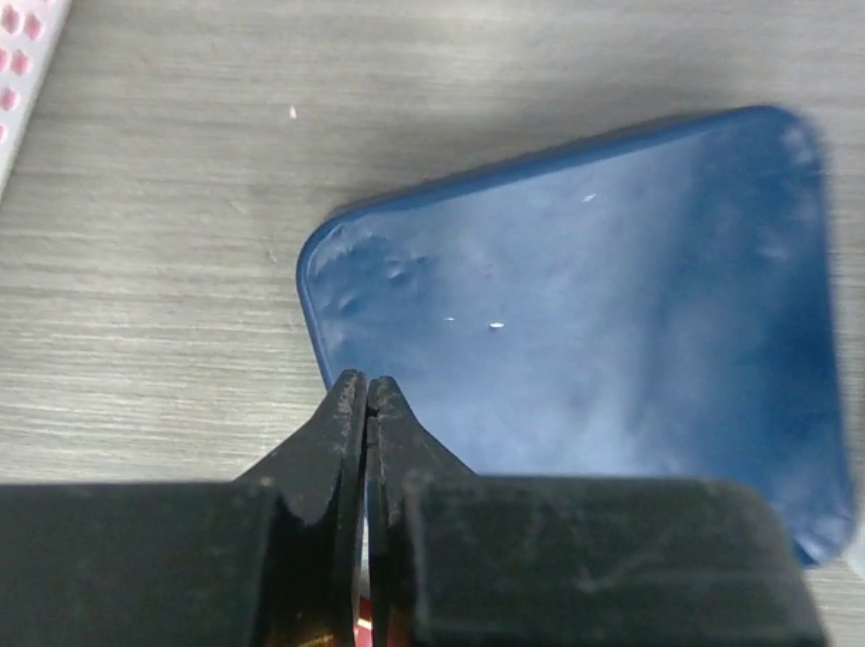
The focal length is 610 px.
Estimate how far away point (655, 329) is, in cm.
21.5
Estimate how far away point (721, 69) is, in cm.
25.3
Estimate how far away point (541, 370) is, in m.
0.22
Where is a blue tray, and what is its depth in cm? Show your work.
Location: (579, 291)
Opposite edges: (324, 375), (831, 331)
Span in the image = sqrt((831 - 324)^2 + (375 - 331)^2) = 509 px
Physical span: about 18.2 cm
Depth = focal length * physical span / span in the image = 610 * 18.2 / 509 = 21.8 cm
